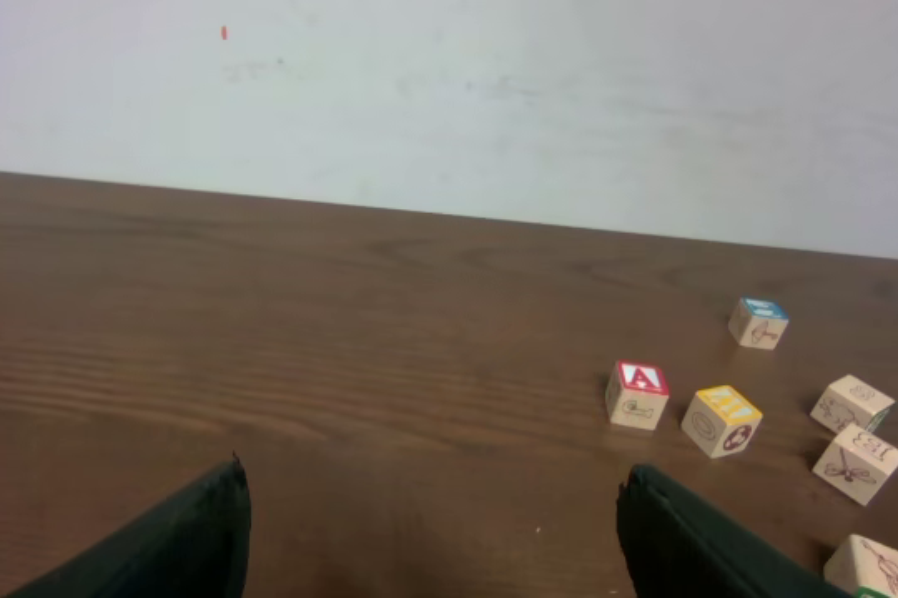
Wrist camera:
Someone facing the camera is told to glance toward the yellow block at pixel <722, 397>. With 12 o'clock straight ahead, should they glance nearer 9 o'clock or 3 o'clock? 9 o'clock
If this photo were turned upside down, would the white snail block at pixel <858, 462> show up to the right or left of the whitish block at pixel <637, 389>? left
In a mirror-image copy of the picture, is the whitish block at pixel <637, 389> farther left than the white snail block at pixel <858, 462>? no
